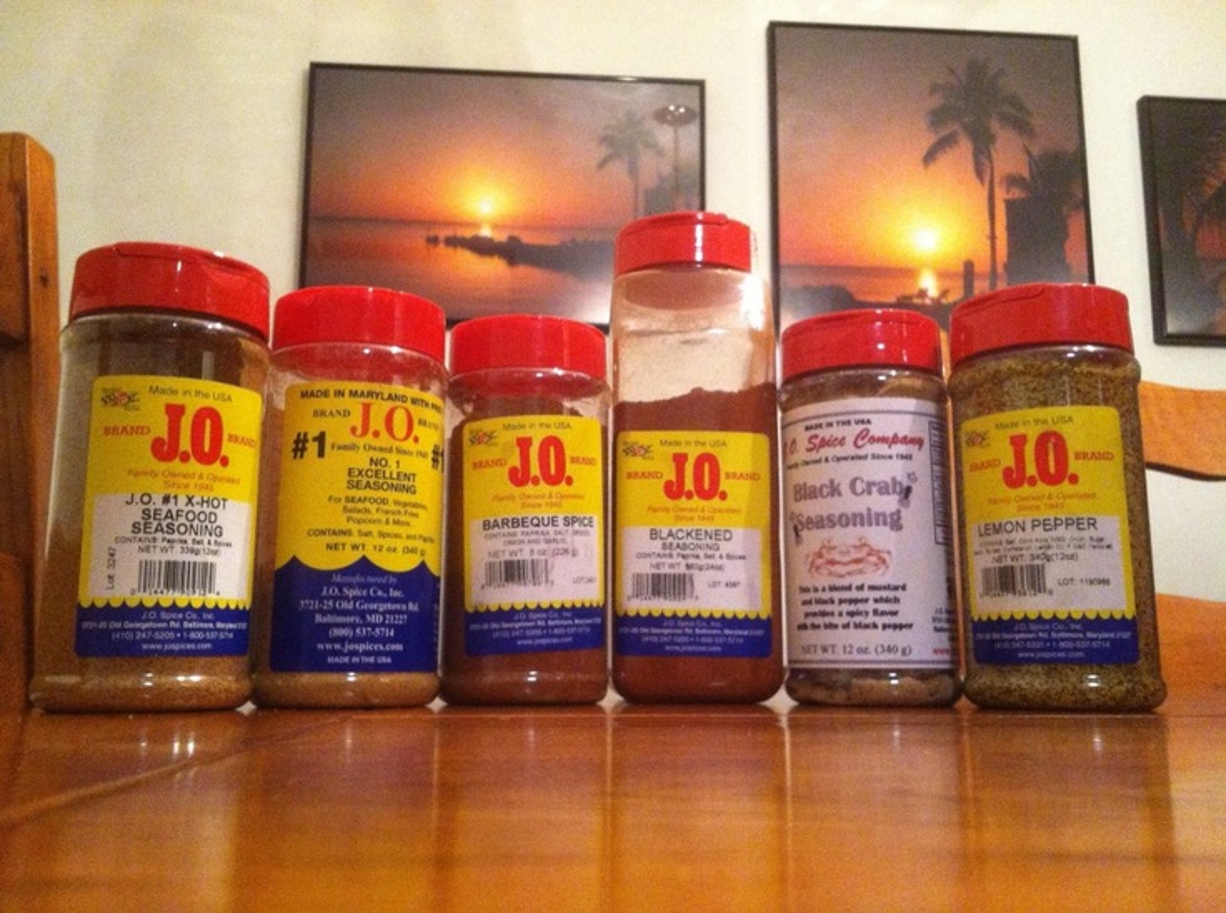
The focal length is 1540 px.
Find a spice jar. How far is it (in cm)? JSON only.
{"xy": [693, 465], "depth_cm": 54.5}
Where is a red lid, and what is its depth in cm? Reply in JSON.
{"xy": [170, 284], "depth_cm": 50.0}
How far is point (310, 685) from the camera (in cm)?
49.5
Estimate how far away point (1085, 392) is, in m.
0.521
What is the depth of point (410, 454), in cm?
51.8
